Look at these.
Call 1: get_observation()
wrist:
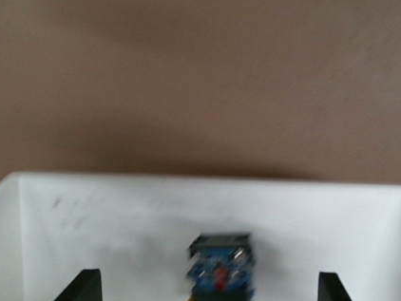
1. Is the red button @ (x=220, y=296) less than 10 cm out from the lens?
no
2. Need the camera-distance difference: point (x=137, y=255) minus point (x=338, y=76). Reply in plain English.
Close to -6.7 cm.
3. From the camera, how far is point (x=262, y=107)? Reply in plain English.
The camera is 35.4 cm from point (x=262, y=107).
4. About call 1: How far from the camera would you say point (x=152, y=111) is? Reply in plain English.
Depth: 37.4 cm.
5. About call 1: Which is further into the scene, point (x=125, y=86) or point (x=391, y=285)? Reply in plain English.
I think point (x=125, y=86).
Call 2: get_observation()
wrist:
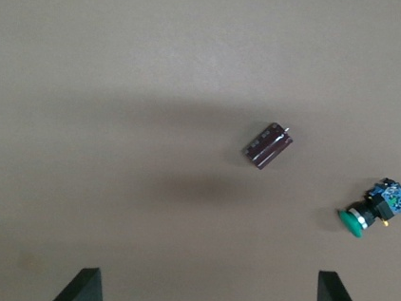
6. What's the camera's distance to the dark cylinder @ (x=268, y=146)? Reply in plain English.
41.3 cm, roughly.
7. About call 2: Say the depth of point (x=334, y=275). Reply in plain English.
That's 13.4 cm.
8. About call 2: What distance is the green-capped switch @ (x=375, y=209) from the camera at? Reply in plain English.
I'd estimate 42.6 cm.
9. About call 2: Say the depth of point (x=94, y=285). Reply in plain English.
I'd say 14.8 cm.
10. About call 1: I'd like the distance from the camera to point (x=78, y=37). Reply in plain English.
Estimated at 37.8 cm.
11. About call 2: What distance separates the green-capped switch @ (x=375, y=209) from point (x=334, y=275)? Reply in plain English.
Roughly 33.4 cm in a straight line.
